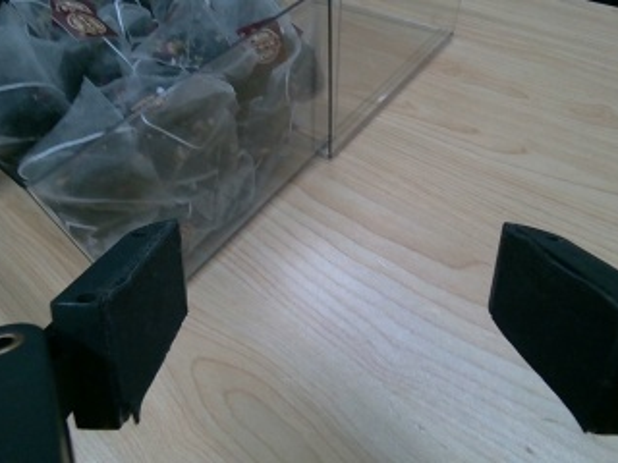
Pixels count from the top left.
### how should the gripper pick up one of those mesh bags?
gently, with a light pinch

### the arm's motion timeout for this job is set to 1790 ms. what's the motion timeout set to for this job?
it's set to 1790 ms.

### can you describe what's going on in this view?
two black gripper fingers are open above a pale wood-grain surface, with nothing held between them. at the upper left there's a clear container filled with see-through pouches that look like tea bags, and another clear section sits next to it.

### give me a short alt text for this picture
a robot gripper over a light wood table beside a clear container of tea bags.

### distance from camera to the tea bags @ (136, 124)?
154 millimeters

